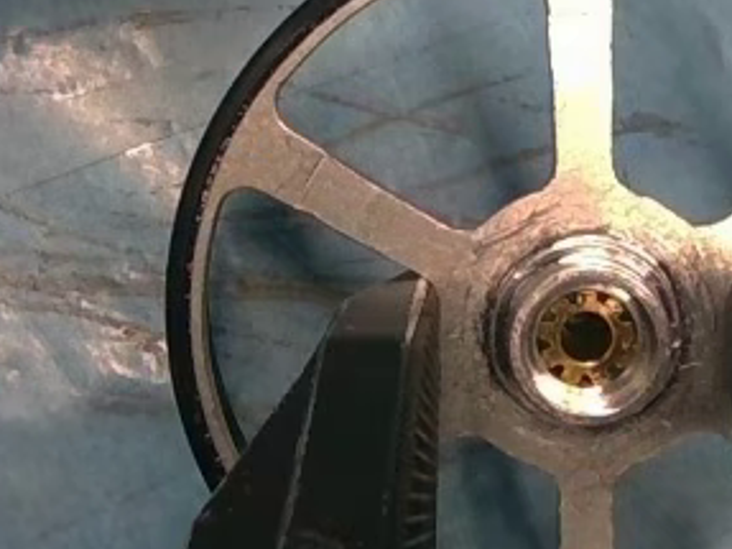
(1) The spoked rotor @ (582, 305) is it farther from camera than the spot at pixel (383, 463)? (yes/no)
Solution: Yes
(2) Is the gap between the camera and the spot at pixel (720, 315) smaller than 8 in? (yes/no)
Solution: Yes
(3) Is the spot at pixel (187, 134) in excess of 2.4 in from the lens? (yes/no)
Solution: Yes
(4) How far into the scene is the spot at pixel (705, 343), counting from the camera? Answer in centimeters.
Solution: ~9.4 cm
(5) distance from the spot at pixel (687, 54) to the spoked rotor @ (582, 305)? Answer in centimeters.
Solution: ~5.5 cm
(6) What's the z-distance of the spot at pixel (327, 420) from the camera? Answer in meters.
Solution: ~0.074 m
